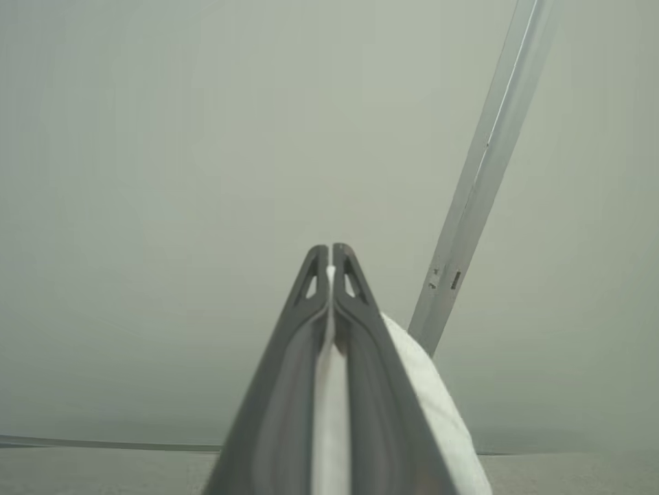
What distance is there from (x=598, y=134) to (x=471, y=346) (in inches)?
17.61

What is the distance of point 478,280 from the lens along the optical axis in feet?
2.09

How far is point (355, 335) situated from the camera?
75 mm

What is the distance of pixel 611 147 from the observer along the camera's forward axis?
586mm

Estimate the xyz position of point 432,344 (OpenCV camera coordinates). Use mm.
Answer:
(201, 191, 672)

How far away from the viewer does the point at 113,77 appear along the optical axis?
16.31 inches

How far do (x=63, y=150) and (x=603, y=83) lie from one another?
32.84 inches

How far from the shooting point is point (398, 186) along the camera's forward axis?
0.55 meters

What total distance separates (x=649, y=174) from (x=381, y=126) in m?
0.53

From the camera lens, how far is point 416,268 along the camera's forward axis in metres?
0.60

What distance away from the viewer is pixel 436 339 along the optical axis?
0.67 meters

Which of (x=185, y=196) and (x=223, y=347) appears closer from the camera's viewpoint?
(x=185, y=196)

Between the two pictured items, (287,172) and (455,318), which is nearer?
(287,172)

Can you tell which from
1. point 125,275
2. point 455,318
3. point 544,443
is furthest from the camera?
point 544,443

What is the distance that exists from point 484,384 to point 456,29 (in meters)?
0.68

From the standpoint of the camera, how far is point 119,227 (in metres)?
0.48

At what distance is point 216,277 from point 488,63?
0.54m

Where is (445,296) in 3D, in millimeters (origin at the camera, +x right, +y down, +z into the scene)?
(216, 91, 638)

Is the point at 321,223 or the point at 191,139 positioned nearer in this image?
the point at 191,139

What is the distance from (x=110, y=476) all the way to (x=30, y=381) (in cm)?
40.5

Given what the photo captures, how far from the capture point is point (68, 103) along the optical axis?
41.4cm

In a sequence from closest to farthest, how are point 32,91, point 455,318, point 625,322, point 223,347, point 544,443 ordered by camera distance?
point 32,91, point 223,347, point 455,318, point 625,322, point 544,443

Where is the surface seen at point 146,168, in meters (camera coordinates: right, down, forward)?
(-0.260, -0.113, 0.461)
